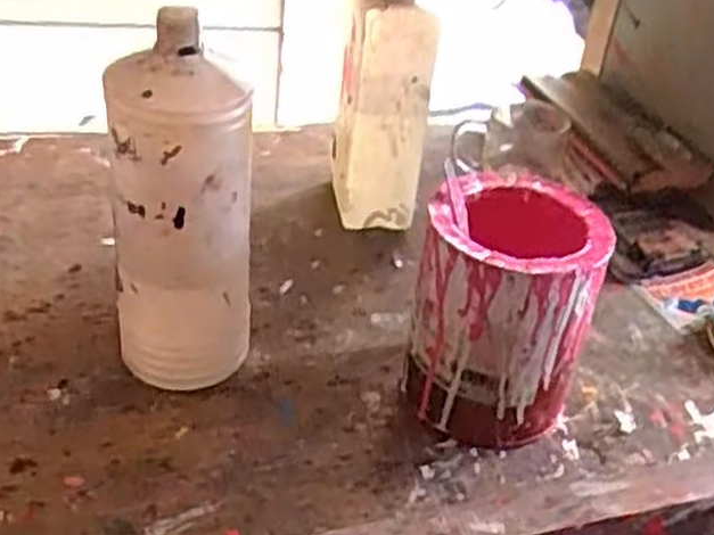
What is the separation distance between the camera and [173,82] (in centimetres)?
47.9

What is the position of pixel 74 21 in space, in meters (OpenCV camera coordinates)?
(-0.457, -0.399, 1.464)

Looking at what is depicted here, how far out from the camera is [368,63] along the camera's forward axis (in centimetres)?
69.8

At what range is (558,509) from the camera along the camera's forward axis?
0.490m

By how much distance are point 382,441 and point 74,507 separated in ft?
0.609

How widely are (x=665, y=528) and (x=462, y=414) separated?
0.134 metres

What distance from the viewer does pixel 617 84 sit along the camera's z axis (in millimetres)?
943

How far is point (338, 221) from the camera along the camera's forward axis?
769mm

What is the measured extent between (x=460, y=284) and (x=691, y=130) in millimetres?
416

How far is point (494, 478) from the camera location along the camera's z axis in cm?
55.7

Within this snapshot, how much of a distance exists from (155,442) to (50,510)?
2.82 inches

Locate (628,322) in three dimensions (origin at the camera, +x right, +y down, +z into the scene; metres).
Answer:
(0.207, 0.042, 0.692)

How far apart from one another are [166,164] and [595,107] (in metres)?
0.597

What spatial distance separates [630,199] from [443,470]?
36.5cm

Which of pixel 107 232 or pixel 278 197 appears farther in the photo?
pixel 278 197

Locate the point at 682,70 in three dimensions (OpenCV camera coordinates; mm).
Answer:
(303, -184, 837)

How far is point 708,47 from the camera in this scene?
80.6 cm

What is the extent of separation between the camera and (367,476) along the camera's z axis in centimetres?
55.3

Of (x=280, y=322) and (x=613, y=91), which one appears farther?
(x=613, y=91)

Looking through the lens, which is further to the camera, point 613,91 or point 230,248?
point 613,91

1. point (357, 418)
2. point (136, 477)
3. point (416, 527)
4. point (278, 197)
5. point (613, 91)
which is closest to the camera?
point (416, 527)

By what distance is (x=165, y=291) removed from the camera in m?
0.548

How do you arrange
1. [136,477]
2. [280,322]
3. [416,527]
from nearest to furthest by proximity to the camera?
[416,527] < [136,477] < [280,322]
